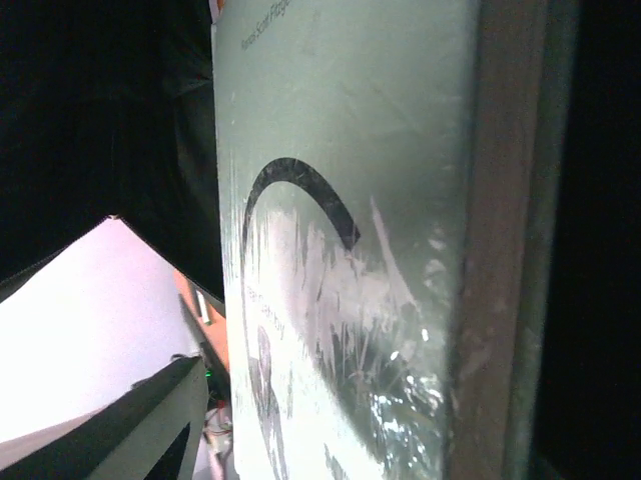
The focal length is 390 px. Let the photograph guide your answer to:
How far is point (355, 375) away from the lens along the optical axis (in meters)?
0.076

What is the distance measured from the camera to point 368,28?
0.205 feet

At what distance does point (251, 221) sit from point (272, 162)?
2.8 cm

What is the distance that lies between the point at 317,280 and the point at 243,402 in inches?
3.74

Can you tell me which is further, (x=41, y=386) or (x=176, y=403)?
(x=41, y=386)

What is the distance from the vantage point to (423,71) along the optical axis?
5.3cm

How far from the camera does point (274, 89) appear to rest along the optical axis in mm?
100

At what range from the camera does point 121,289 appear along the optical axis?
0.826 m

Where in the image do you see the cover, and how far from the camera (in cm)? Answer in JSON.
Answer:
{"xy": [331, 150], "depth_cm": 7.7}

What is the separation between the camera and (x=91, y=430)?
0.198 ft

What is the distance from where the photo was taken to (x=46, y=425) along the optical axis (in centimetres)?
81.5

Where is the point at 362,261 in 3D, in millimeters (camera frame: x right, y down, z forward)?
(7, 4, 70)

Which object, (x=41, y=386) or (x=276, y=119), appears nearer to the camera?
(x=276, y=119)

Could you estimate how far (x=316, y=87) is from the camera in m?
0.079

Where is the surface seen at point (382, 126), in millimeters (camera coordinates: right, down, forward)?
(10, -18, 62)

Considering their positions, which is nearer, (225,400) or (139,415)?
(139,415)

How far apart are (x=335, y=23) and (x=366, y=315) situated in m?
0.054
